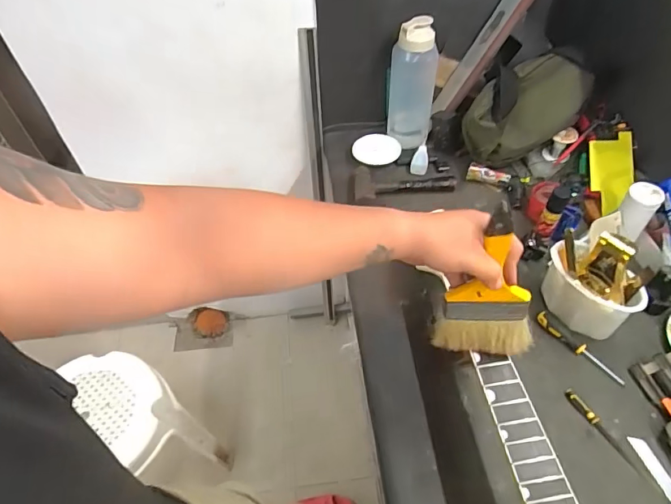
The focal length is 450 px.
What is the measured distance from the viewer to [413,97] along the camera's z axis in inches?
37.11

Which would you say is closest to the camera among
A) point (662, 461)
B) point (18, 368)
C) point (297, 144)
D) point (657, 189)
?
point (18, 368)

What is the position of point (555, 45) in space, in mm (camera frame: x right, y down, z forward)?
(439, -412, 901)

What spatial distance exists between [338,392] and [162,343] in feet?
2.049

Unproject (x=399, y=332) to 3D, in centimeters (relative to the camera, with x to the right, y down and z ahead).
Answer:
(10.4, 13.0, 73.6)

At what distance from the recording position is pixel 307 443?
135.0cm

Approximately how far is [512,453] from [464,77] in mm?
731

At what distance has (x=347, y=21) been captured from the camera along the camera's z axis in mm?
986

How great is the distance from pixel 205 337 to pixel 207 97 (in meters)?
0.895

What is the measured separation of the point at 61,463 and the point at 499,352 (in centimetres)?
49.8

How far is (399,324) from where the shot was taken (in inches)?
29.25

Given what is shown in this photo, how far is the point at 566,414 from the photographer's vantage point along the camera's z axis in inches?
24.89

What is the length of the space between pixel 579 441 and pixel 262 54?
0.922 meters

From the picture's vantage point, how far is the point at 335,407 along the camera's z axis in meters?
1.411

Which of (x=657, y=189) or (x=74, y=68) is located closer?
(x=657, y=189)

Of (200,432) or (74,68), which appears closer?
(74,68)

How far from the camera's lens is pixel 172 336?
62.00 inches

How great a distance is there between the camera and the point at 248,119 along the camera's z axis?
1087 mm

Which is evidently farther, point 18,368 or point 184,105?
point 184,105

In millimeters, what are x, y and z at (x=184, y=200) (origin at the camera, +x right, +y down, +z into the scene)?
(-126, -43, 377)

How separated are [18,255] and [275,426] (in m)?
1.283

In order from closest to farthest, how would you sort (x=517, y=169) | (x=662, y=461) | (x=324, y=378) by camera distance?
(x=662, y=461) → (x=517, y=169) → (x=324, y=378)

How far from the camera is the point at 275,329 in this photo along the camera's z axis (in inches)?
60.99
